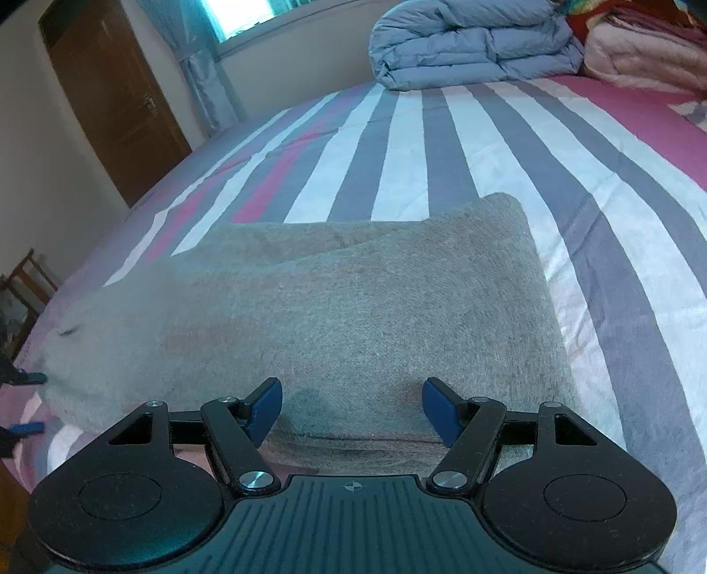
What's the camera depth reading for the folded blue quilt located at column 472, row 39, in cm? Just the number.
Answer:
54
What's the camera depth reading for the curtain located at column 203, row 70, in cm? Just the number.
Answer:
125
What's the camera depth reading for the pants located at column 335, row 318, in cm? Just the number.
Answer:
21
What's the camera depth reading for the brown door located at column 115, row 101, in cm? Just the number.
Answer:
142
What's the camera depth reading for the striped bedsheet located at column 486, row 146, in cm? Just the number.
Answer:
33
